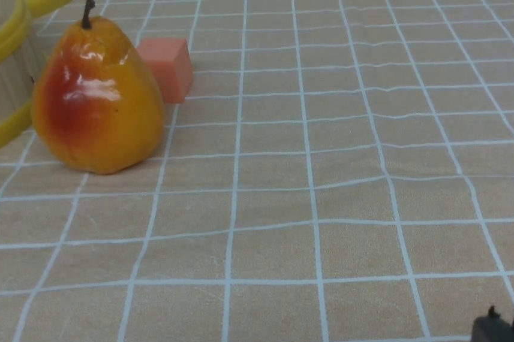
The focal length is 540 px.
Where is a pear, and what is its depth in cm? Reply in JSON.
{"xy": [98, 115], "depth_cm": 31.9}
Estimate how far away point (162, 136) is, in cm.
36.1
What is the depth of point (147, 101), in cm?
33.5
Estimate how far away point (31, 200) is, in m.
0.340
